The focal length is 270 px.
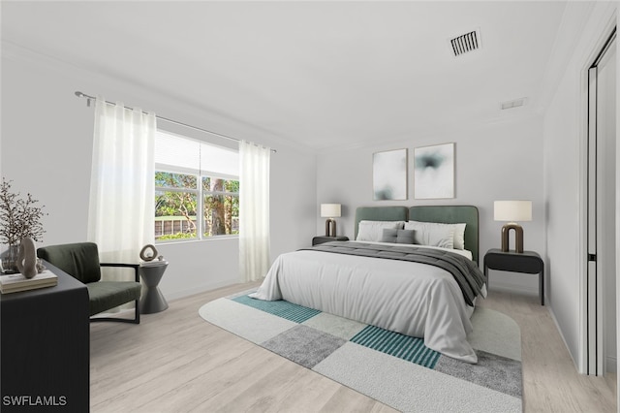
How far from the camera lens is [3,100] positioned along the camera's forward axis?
7.69 feet

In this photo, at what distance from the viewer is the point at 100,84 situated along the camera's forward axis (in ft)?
9.45

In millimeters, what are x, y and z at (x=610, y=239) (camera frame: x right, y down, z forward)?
(2113, 235, 1886)

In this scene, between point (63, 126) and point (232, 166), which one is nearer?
point (63, 126)

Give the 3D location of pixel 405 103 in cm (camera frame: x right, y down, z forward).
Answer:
(124, -134, 349)

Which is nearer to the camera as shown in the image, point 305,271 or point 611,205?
point 611,205

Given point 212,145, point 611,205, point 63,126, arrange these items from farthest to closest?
point 212,145
point 63,126
point 611,205

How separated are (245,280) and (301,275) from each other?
1545 millimetres

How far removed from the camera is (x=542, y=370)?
6.21 feet

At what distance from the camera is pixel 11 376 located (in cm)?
103

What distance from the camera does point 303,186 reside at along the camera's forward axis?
575 centimetres

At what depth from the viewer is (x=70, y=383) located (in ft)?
3.68

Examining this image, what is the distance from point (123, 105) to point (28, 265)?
7.84 ft

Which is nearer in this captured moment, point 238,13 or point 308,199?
point 238,13

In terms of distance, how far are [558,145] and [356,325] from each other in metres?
2.72

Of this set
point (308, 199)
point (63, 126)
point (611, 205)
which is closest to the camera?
point (611, 205)

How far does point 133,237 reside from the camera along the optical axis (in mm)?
3100

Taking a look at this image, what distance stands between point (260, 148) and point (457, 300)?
359cm

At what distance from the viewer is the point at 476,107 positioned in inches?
142

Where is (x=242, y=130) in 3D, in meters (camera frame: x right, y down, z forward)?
(-1.11, -1.25, 4.42)

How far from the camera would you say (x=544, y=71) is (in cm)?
270

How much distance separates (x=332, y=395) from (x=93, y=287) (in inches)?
90.2

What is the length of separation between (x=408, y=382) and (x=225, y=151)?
3.81m
